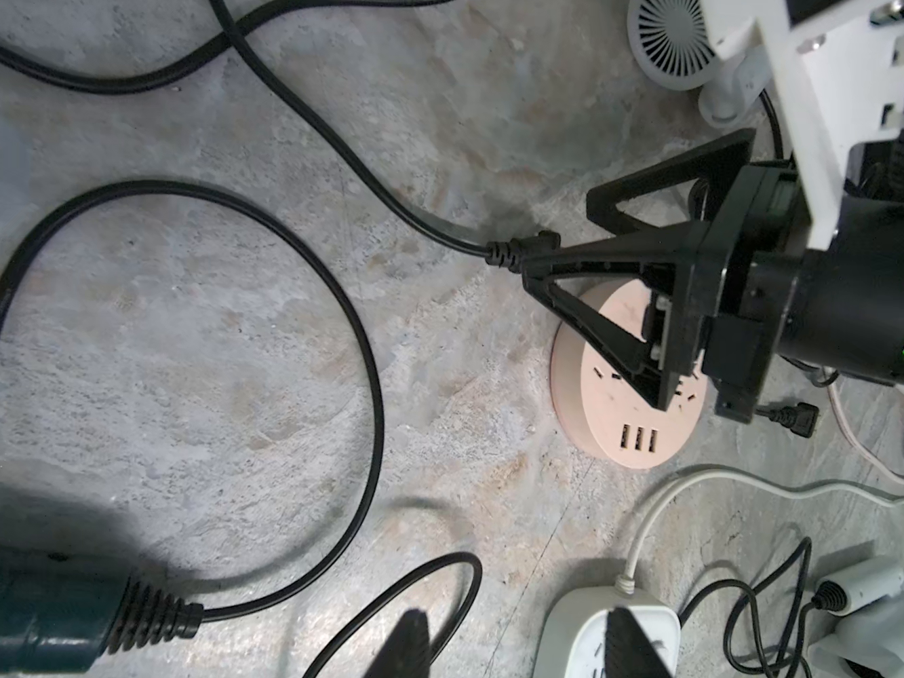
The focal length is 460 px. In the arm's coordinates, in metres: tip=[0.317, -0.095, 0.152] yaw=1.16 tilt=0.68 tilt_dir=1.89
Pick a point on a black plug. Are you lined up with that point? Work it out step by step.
Black plug: at (797, 418)
Spot straight below the gripper: (368, 477)
Error right in the image ≈ 0.358 m
Error up in the image ≈ -0.002 m
Image right, in the arm's axes = (cos(yaw), sin(yaw)) = (cos(1.16), sin(1.16)) = (0.399, 0.917)
Image up, in the arm's axes = (-sin(yaw), cos(yaw)) = (-0.917, 0.399)
Move = error right × image right + error up × image up = 0.358 × (0.399, 0.917) + (-0.002) × (-0.917, 0.399) = (0.145, 0.327) m
New position = tip + move = (0.317, -0.095) + (0.145, 0.327) = (0.462, 0.232) m
Distance to move = √(0.145² + 0.327²) = 0.358 m
Lined up (within 0.02 m)? 0.358 ≥ 0.02, so no
